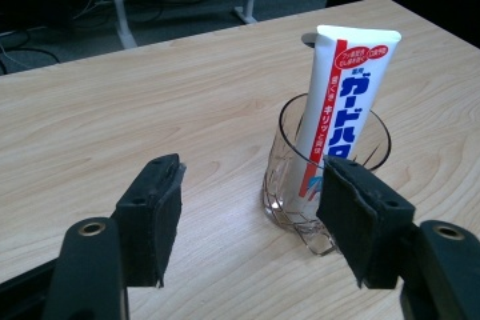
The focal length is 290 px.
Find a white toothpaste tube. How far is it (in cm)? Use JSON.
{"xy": [354, 51], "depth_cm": 17.8}
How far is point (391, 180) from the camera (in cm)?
30.2
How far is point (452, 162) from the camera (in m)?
0.323
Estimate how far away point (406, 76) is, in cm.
42.0
